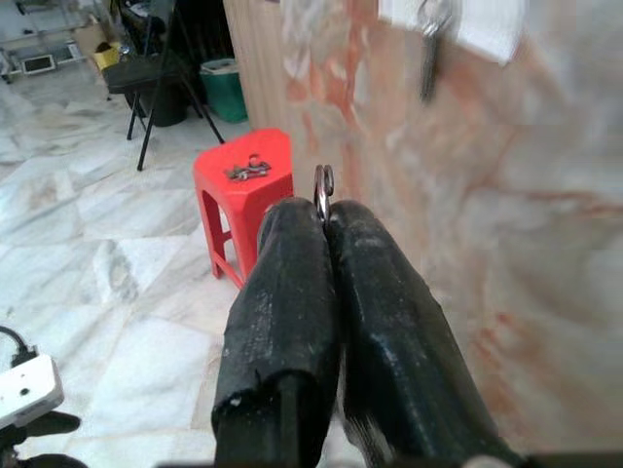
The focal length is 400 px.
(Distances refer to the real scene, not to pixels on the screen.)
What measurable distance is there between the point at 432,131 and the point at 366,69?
88 millimetres

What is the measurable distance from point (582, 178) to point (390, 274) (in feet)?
0.60

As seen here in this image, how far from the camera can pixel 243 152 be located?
0.98 metres

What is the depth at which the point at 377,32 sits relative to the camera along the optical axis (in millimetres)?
296

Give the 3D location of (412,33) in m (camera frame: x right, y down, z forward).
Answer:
(0.071, -0.133, 0.263)

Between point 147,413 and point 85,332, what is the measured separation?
36.5 centimetres

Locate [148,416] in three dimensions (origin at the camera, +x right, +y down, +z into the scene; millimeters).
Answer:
(-399, 467, 969)

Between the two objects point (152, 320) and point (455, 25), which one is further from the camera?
point (152, 320)

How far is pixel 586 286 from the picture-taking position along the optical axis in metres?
0.21

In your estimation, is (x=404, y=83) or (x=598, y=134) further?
(x=404, y=83)

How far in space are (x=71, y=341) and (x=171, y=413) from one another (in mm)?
423

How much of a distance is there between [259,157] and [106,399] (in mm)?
741

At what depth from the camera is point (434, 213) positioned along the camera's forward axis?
0.990ft

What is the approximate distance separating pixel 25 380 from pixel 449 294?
35.8 cm

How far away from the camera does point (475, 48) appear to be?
0.22 meters

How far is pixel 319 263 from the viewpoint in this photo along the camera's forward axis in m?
0.07

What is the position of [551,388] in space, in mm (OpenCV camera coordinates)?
(159, 104, 252)

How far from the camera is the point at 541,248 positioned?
0.23 meters

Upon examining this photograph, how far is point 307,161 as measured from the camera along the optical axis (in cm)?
47.4

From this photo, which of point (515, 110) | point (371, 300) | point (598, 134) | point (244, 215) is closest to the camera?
point (371, 300)

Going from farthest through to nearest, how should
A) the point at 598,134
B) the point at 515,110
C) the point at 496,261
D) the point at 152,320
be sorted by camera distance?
the point at 152,320 > the point at 496,261 > the point at 515,110 > the point at 598,134

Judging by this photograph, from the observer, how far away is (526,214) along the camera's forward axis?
0.23 meters

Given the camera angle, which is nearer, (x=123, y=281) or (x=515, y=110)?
(x=515, y=110)
